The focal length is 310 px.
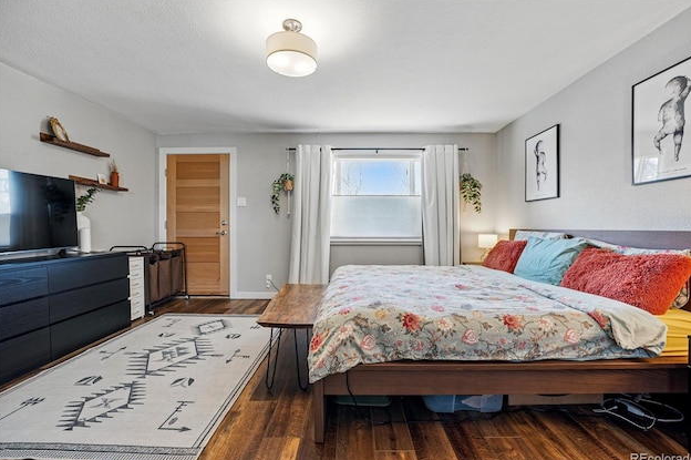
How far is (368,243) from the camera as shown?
4.34 meters

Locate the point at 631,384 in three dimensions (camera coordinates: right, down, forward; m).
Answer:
(1.42, 0.76, 1.53)

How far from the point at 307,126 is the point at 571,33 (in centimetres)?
285

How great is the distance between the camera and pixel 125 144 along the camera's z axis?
12.8 ft

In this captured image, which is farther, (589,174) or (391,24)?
(589,174)

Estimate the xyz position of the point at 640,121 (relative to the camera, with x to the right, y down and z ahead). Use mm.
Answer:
(1993, -733, 2093)

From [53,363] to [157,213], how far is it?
2457 mm

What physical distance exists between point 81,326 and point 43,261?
65cm

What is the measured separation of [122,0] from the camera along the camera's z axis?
184 centimetres

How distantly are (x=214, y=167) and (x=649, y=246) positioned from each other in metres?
4.63

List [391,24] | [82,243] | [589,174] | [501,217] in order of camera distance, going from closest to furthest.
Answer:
[391,24] < [589,174] < [82,243] < [501,217]

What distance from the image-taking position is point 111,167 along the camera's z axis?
3.69 m

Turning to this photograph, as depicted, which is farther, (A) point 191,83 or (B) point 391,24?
(A) point 191,83

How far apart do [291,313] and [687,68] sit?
2.79 m

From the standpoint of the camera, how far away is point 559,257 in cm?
233

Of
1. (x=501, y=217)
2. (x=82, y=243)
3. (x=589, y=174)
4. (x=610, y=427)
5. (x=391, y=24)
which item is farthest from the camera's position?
(x=501, y=217)

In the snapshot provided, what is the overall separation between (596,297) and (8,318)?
3678mm

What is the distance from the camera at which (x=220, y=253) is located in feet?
14.6

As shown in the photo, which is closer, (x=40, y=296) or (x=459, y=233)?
(x=40, y=296)

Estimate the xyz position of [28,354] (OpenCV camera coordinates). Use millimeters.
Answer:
(-2256, 882, 2226)

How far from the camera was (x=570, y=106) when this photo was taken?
282 cm

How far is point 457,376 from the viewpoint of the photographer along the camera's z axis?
5.06 feet

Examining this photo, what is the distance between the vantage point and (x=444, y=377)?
60.8 inches
